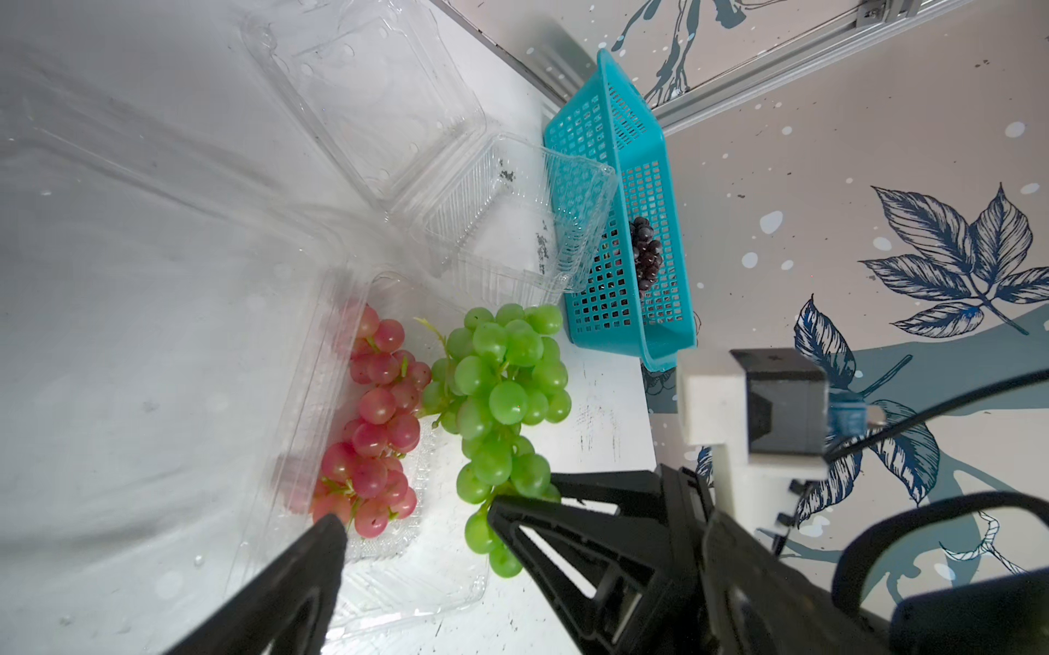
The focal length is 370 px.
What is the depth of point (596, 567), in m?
0.185
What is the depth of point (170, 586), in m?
0.160
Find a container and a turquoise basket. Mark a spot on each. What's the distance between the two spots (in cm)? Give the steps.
Container: at (355, 62), depth ≈ 27.5 cm
Turquoise basket: at (606, 128), depth ≈ 41.1 cm
Gap across the image ≈ 22.0 cm
Depth gap = 41.1 - 27.5 = 13.6 cm
Distance = sqrt(gap across the image^2 + depth gap^2) = sqrt(22.0^2 + 13.6^2) = 25.9 cm
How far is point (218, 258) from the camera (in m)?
0.191
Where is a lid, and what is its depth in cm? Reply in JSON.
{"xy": [176, 296], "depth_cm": 17.6}
